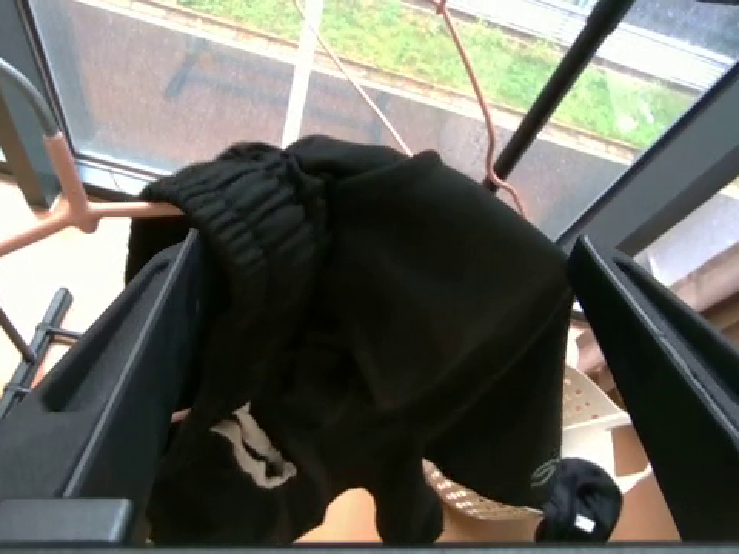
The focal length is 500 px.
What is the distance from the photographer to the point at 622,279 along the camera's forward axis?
162 mm

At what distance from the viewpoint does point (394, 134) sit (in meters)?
1.21

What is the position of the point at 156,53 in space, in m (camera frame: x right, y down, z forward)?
(-0.471, -0.494, 1.071)

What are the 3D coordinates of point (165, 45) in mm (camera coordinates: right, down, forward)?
(-443, -502, 1054)

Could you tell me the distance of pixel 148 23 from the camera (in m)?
1.02

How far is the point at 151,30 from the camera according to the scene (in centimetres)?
102.9

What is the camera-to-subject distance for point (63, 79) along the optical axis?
114.6 cm

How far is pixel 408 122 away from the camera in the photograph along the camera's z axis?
1197 millimetres

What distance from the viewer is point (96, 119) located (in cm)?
125.6

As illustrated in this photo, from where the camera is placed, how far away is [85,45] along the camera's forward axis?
106.7 centimetres

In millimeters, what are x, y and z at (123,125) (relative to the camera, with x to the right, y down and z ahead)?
(-644, -396, 1269)

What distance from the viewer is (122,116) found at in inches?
48.92
